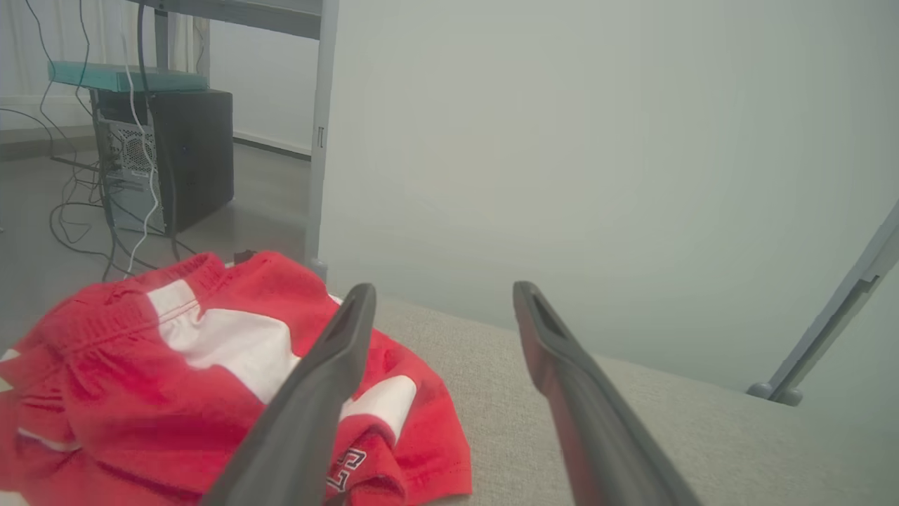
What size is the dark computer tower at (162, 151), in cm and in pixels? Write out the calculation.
Physical span ≈ 42.0 cm
Opposite edges: (162, 92), (164, 231)
Span in the image = √((164 − 162)² + (231 − 92)²) = 139 px
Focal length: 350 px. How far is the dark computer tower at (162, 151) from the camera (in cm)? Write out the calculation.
Depth = focal length × physical span ÷ span in the image = 350 × 42.0 ÷ 139 = 105.8 cm
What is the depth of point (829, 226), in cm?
53.3
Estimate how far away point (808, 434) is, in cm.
32.7
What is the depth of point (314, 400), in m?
0.066
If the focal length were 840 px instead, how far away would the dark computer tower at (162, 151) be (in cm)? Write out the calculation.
Depth = focal length × physical span ÷ span in the image = 840 × 42.0 ÷ 139 = 253.8 cm
